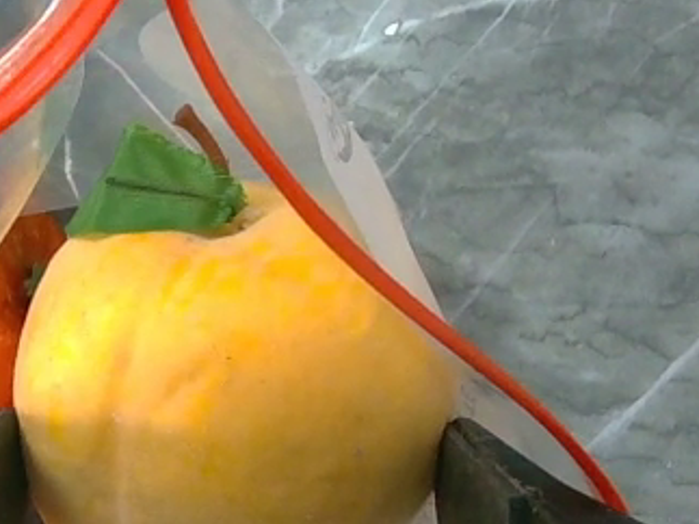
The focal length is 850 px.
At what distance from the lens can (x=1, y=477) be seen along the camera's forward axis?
0.119 m

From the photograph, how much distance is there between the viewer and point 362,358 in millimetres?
123

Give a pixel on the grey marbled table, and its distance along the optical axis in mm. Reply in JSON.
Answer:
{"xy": [687, 81], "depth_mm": 190}

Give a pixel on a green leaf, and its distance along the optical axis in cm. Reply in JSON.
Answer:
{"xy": [159, 191], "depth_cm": 12.9}

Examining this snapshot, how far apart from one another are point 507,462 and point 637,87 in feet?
0.354

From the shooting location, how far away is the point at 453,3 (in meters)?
0.207

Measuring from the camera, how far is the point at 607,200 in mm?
189

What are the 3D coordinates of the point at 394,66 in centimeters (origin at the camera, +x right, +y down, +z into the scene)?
(1.0, -4.6, 20.7)

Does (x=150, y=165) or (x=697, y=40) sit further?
(x=697, y=40)

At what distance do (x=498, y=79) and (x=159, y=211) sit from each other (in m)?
0.101

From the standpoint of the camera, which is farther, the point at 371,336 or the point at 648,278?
the point at 648,278

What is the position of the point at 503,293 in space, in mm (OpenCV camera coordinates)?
(33, 7, 190)

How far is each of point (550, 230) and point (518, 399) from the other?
37 millimetres

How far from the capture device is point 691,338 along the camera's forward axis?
179 mm

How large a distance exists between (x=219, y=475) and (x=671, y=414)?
0.103 meters

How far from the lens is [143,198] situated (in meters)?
0.129

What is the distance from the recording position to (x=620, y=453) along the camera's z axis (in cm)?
17.7

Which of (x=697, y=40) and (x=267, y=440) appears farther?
(x=697, y=40)

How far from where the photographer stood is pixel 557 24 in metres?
0.200
